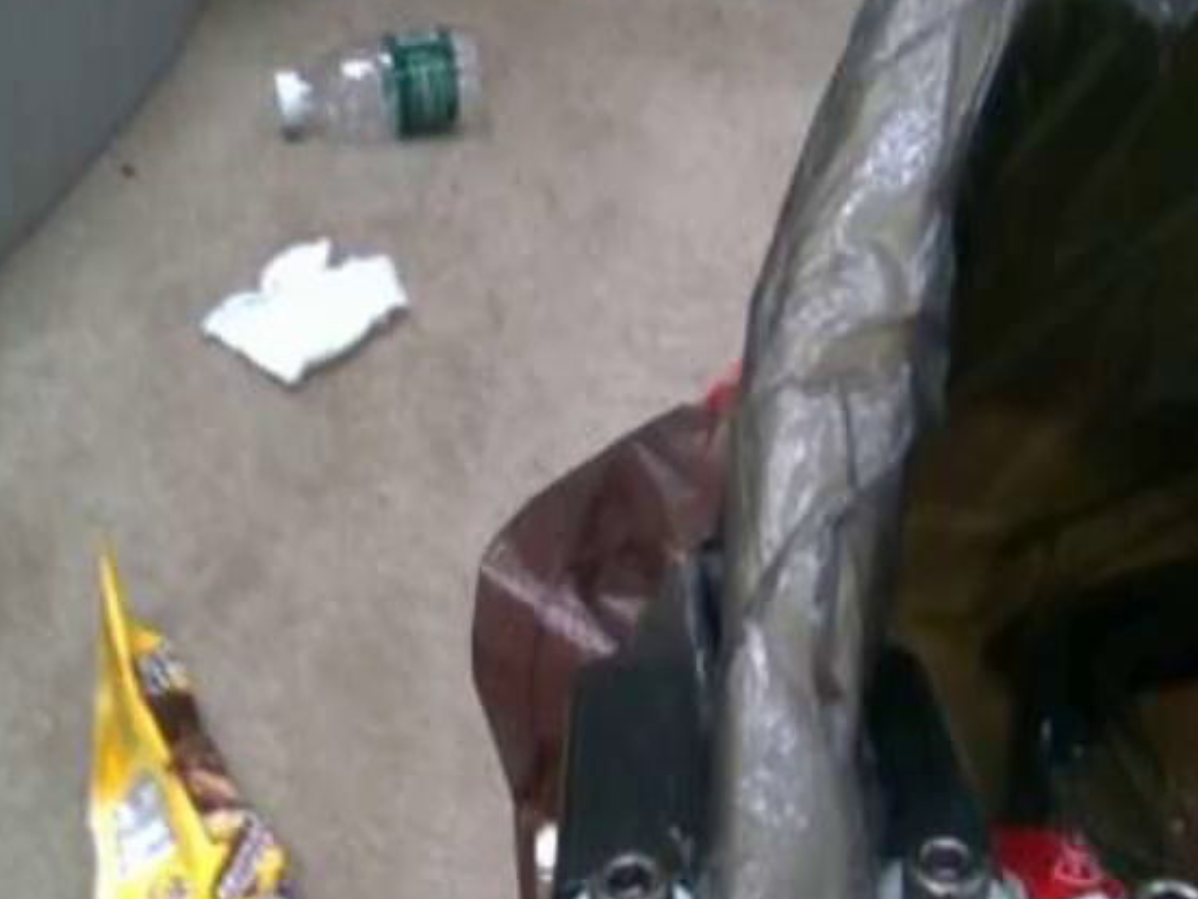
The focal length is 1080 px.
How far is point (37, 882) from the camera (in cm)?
45.6
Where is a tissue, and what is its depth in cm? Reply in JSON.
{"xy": [304, 309], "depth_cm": 72.5}
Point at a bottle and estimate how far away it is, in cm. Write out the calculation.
Location: (378, 85)
Opposite edges: (274, 106), (478, 77)
Apparent size = √((478 - 274)² + (106 - 77)²) = 206 px
True size ≈ 17.0 cm
Distance = focal length × true size / apparent size = 1080 × 17.0 / 206 = 89.1 cm
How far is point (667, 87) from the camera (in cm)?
105.8
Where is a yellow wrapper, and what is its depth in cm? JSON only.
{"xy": [179, 845], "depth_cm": 45.9}
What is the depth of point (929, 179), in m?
0.114
